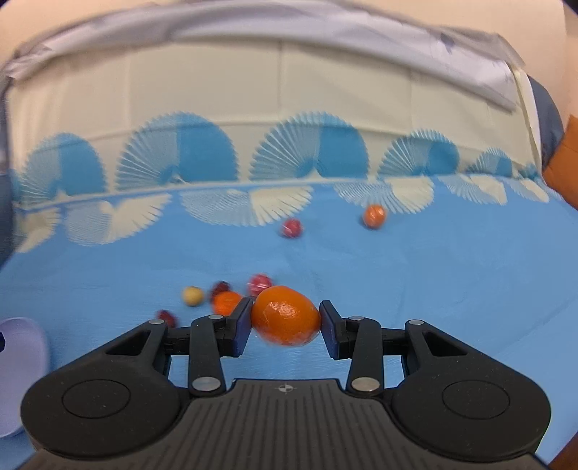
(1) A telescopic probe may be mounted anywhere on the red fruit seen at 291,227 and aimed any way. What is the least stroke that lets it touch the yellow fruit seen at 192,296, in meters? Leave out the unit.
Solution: 0.17
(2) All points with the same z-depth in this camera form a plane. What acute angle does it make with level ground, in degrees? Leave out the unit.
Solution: 53
